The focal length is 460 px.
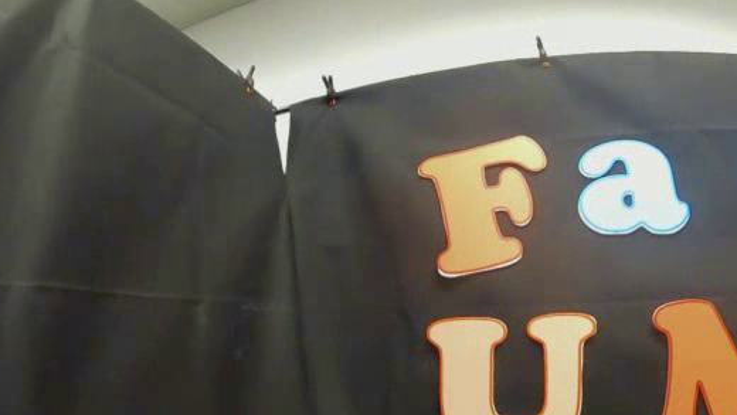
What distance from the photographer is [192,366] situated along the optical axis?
2.104 ft

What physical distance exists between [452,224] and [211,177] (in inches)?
19.97

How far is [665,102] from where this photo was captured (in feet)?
2.784

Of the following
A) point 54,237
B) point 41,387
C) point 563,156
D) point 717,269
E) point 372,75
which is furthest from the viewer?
point 372,75

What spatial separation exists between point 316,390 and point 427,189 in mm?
571

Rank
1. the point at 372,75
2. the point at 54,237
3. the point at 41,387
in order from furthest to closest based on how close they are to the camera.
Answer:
the point at 372,75, the point at 54,237, the point at 41,387

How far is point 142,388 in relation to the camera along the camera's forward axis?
0.527m

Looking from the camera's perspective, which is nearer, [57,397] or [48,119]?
[57,397]

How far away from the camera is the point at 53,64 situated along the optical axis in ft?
1.695

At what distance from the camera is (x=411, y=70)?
4.302 feet

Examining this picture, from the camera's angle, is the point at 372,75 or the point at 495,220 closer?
the point at 495,220

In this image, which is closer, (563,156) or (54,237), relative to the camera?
(54,237)

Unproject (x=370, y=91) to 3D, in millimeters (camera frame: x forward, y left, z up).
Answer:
(1210, -9, 364)

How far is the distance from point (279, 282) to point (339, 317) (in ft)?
0.544

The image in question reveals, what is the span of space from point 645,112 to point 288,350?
1.010 m

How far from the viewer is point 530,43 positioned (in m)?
1.178

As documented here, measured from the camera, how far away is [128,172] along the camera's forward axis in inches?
24.95

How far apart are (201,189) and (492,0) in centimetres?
239.5

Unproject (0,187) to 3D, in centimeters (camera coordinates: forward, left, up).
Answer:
(40.5, 42.1, 5.7)

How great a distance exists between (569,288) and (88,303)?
0.807 meters

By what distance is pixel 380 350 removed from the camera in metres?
0.942

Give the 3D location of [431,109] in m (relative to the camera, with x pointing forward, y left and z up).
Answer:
(1.102, -0.155, 0.280)

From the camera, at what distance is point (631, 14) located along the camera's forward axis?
2036mm
